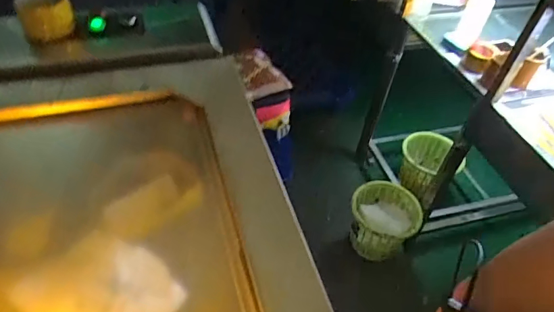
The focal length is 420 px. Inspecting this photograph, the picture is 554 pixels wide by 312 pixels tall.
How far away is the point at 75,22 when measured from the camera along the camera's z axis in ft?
2.306

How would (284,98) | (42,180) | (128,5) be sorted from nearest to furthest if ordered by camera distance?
1. (42,180)
2. (128,5)
3. (284,98)

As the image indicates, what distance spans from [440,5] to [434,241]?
919mm

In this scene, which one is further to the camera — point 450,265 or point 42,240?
point 450,265

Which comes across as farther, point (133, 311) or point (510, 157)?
point (510, 157)

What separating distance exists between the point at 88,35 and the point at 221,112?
0.267 meters

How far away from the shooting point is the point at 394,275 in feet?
5.694

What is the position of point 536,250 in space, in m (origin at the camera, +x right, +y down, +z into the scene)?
(0.240, 0.087, 0.386)

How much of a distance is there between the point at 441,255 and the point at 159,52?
1432 mm

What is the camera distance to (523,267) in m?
0.387

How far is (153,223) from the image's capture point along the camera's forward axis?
0.723 meters

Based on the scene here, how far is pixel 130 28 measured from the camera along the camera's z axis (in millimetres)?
756

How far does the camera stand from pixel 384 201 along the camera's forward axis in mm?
1625

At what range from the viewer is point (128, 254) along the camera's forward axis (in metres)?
0.689

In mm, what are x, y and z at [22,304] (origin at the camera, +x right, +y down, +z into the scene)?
(-374, 219, 614)

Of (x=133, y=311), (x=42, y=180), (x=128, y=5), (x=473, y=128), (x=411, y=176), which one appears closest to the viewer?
(x=133, y=311)

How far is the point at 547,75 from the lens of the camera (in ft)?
3.942

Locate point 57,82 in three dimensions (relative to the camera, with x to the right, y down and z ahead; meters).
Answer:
(-0.360, -0.121, 0.683)

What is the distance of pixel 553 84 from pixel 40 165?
134.3 centimetres

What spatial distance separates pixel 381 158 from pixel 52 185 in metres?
1.424

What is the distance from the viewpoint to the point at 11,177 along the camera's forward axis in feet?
2.288

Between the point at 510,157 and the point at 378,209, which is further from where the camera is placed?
the point at 378,209

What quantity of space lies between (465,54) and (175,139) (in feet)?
3.292
